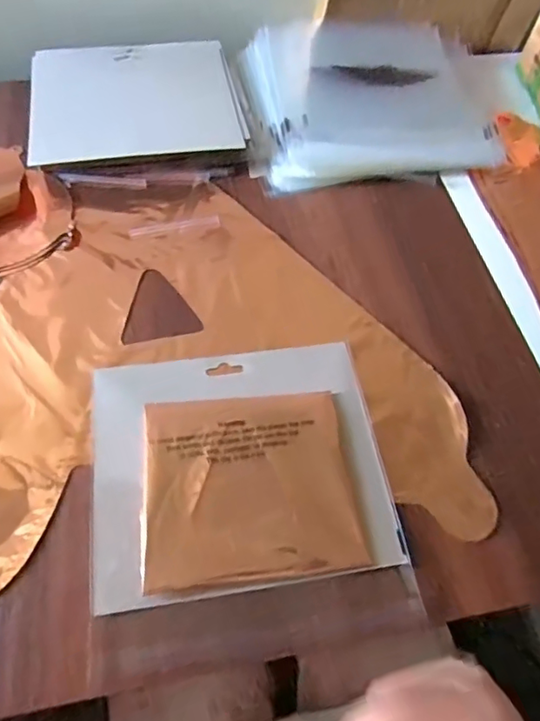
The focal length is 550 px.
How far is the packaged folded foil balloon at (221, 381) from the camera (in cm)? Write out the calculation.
Endpoints: (94, 494), (377, 445)
Physical size ≈ 19.1 cm
Size in pixels = √((377 - 94)² + (494 - 445)²) = 287 px
Depth = focal length · physical size / size in pixels = 550 · 19.1 / 287 = 36.6 cm
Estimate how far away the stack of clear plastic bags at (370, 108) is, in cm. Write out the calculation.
Endpoints: (245, 117), (478, 87)
Physical size ≈ 24.9 cm
Size in pixels = √((478 - 245)² + (117 - 87)²) = 235 px
Depth = focal length · physical size / size in pixels = 550 · 24.9 / 235 = 58.3 cm
